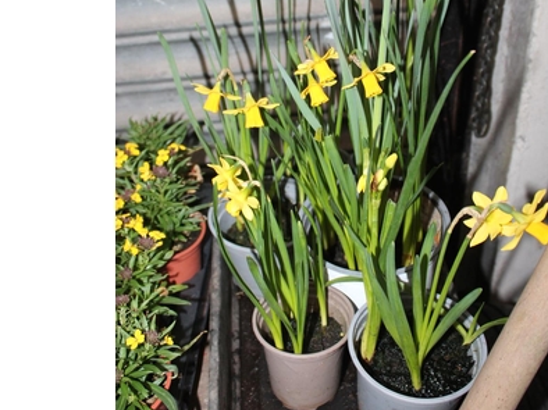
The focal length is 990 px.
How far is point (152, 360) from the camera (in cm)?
94.3
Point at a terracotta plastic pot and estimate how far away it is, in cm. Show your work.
Position in the image: (308, 367)
Endpoints: (283, 405), (345, 295)
Span in pixels = √((345 - 283)² + (405 - 295)²) = 126 px
Physical span ≈ 12.3 cm
Depth = focal length × physical span / span in pixels = 990 × 12.3 / 126 = 96.6 cm
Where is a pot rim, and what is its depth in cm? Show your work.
Position in the image: (433, 400)
Endpoints: (348, 350), (479, 370)
Span in pixels = √((479 - 348)² + (370 - 350)²) = 133 px
Physical span ≈ 12.5 cm
Depth = focal length × physical span / span in pixels = 990 × 12.5 / 133 = 93.0 cm
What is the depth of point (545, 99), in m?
1.277
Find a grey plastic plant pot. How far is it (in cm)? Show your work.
Position in the image: (399, 403)
Endpoints: (358, 384), (466, 391)
Span in pixels = √((466 - 358)² + (391 - 384)²) = 108 px
Physical span ≈ 10.0 cm
Depth = focal length × physical span / span in pixels = 990 × 10.0 / 108 = 91.7 cm
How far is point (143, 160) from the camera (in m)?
1.147
